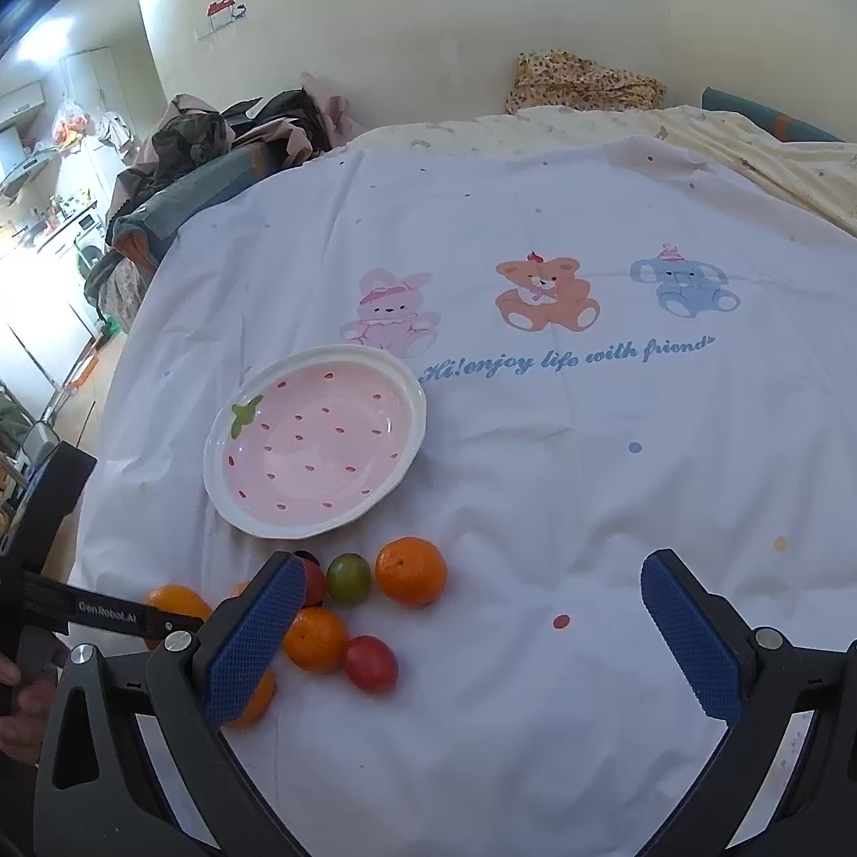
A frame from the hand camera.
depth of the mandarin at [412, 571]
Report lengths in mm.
225 millimeters
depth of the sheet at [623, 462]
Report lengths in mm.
276 millimeters
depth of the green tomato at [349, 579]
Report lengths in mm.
238 millimeters
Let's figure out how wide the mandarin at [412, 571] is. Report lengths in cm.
4.4 centimeters
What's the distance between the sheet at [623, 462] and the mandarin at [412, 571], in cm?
16.2 centimeters
